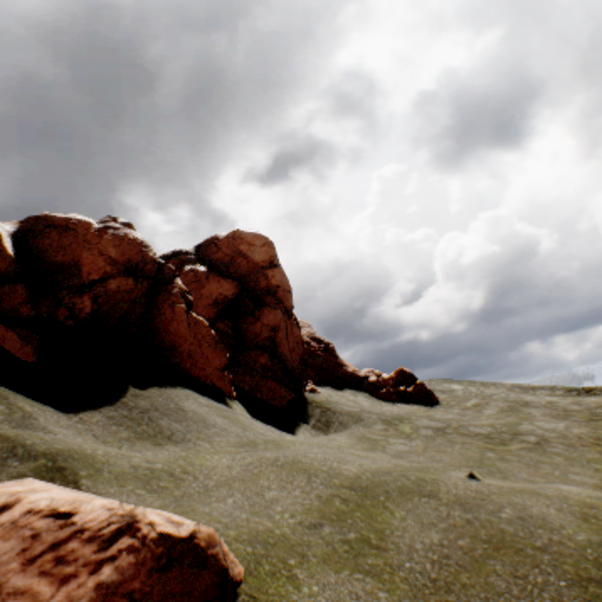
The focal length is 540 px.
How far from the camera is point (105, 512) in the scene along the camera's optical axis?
5.36 m

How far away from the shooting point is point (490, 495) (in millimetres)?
9728

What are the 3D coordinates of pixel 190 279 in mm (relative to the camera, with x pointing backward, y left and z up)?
(-23918, 5005, 977)

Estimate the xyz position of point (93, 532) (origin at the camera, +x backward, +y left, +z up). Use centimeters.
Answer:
(-513, 194, -213)

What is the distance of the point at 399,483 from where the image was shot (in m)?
9.51

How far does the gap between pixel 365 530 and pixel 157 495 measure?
2.92 metres

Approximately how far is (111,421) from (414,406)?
54.1ft

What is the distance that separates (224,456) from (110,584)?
5.16 meters

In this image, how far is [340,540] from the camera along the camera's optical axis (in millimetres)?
7120

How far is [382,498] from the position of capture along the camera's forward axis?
880 cm

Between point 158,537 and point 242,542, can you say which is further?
point 242,542

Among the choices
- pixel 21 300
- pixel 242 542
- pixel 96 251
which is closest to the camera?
pixel 242 542

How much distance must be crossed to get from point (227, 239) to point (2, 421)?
17779 mm

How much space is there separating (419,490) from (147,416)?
5687 millimetres

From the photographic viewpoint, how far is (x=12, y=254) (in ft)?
45.9

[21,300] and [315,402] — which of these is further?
[315,402]

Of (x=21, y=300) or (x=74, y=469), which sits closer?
(x=74, y=469)

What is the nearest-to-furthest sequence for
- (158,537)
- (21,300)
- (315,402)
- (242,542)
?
(158,537), (242,542), (21,300), (315,402)

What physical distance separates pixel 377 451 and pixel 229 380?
483 cm

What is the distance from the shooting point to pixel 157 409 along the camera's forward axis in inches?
471

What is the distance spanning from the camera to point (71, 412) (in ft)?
34.5

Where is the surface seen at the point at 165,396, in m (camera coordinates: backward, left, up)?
(-12.95, 3.27, -2.23)

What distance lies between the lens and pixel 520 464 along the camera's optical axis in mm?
16920
